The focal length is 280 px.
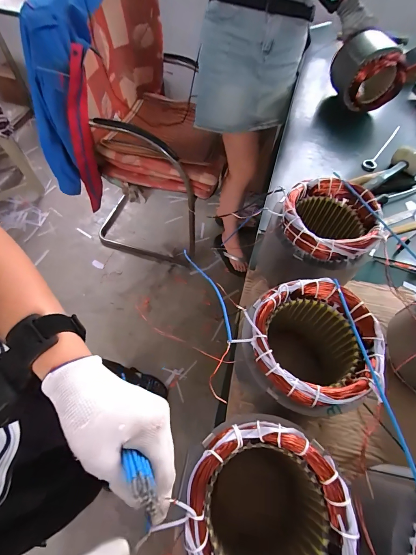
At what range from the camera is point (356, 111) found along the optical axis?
899 mm

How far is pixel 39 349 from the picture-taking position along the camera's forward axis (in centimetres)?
22.6

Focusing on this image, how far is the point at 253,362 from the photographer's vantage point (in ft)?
1.056

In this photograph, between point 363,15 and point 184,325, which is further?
point 184,325

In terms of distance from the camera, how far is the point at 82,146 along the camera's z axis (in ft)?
3.210

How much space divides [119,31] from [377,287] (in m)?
1.178

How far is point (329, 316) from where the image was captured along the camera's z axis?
0.361 m

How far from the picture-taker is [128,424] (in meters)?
0.207

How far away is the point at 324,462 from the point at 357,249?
0.825ft

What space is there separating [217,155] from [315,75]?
41.9 cm

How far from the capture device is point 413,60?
1.055 m

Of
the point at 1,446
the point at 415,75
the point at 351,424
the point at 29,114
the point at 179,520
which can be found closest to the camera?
the point at 179,520

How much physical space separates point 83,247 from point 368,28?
1.436m

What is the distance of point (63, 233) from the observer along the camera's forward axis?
155.3 centimetres

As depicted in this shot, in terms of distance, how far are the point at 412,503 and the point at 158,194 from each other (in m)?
1.660

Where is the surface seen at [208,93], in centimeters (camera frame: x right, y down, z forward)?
(-0.1, -73.2, 112.7)

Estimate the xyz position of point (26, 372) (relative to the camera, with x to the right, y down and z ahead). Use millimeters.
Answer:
(-148, 77, 228)

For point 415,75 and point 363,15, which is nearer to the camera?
point 363,15

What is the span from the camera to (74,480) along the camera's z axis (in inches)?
16.56

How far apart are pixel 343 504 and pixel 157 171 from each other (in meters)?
1.049

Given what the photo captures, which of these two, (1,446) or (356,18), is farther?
(356,18)

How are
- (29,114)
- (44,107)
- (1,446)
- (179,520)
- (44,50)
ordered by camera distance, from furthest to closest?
(29,114)
(44,107)
(44,50)
(1,446)
(179,520)

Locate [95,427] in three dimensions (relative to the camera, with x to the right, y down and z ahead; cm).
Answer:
(-8.2, 11.0, 20.5)
